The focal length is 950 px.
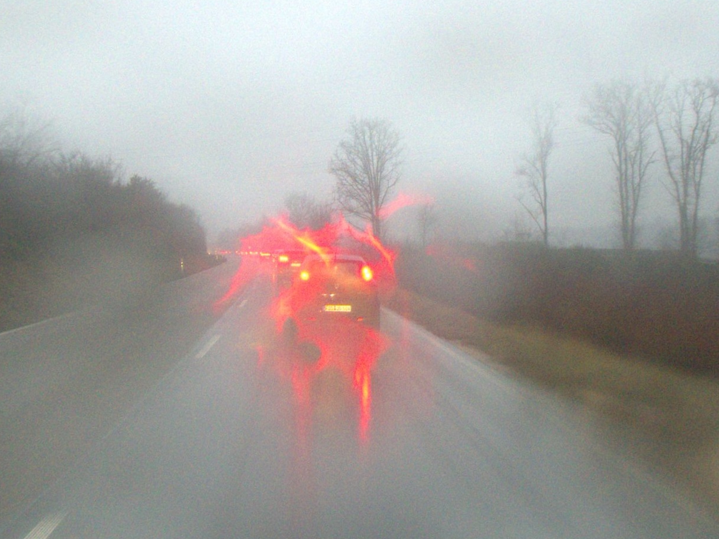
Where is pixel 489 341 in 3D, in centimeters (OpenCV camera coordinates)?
(210, 111, 1547)

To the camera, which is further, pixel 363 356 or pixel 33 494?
pixel 363 356

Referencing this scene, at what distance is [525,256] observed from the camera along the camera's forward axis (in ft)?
116

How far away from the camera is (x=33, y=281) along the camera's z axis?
30057 mm

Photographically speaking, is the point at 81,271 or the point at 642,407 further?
the point at 81,271

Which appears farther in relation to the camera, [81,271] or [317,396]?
[81,271]

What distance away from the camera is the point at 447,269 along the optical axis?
44.3 metres

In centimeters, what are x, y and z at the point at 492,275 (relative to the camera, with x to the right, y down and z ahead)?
(498, 22, 3593)

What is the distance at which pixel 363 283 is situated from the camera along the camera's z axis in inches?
664

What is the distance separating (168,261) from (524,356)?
1757 inches

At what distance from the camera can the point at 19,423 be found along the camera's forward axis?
8339 mm

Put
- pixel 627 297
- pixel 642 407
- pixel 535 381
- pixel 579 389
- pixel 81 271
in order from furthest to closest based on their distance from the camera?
1. pixel 81 271
2. pixel 627 297
3. pixel 535 381
4. pixel 579 389
5. pixel 642 407

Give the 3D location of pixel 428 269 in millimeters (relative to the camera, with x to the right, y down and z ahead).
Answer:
(3460, 6, 47746)

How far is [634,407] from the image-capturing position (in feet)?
31.1

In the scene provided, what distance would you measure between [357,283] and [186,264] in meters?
41.1

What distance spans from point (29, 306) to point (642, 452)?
1914 cm

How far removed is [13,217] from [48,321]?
53.1ft

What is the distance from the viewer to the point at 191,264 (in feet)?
186

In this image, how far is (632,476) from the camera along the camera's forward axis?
687 centimetres

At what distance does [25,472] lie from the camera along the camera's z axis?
21.3ft

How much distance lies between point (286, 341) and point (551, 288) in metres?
13.4

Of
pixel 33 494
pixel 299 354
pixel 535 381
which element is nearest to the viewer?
pixel 33 494

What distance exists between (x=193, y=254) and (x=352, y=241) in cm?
4081
